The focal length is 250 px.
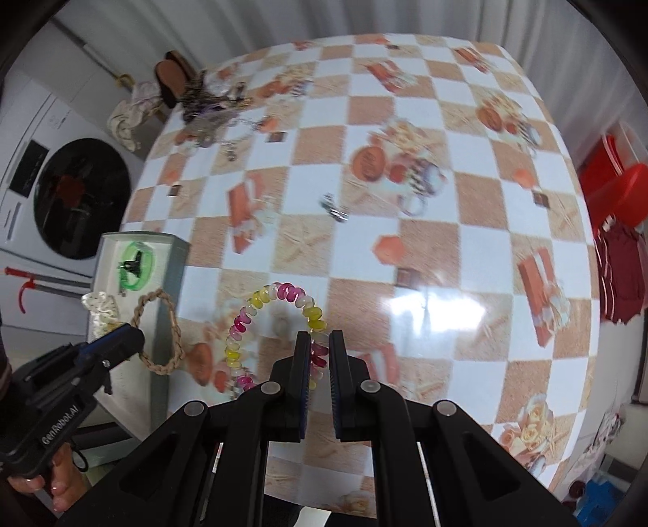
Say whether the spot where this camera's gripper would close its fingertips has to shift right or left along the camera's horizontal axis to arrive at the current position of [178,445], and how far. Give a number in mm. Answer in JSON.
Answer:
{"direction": "left", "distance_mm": 37}

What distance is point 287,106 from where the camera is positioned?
30.8 cm

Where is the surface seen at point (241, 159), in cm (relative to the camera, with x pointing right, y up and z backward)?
(-10.3, 16.0, -30.3)

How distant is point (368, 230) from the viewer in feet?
0.79

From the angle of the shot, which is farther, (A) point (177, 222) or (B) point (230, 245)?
(A) point (177, 222)

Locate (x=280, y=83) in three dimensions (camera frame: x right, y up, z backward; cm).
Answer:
(-6.4, 33.1, -33.0)

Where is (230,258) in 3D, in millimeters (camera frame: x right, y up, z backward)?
(-100, 21, -274)

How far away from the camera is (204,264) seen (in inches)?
11.08

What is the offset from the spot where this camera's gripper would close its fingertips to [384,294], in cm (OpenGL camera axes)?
(6.1, 2.0, -9.7)

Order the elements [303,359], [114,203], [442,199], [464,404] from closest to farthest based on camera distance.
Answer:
[303,359] → [464,404] → [442,199] → [114,203]

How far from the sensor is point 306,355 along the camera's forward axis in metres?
0.10

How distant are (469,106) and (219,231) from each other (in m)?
0.38

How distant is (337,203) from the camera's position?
255 millimetres

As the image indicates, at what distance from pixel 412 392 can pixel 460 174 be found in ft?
0.77

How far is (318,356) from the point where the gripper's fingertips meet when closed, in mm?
6

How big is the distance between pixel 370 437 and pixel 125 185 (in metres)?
1.22

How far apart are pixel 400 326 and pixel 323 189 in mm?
164

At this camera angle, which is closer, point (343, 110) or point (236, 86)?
point (343, 110)

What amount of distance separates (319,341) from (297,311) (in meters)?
0.12

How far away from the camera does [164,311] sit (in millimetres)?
254

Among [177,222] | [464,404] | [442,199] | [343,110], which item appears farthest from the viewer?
[177,222]

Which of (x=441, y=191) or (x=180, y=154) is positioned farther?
(x=180, y=154)

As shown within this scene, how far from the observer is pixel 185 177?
0.33 m

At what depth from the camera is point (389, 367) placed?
21.1 cm

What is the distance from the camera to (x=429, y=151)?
242mm

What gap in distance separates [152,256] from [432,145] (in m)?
0.40

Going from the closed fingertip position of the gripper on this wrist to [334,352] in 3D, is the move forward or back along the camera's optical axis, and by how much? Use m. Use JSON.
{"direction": "back", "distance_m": 0.030}
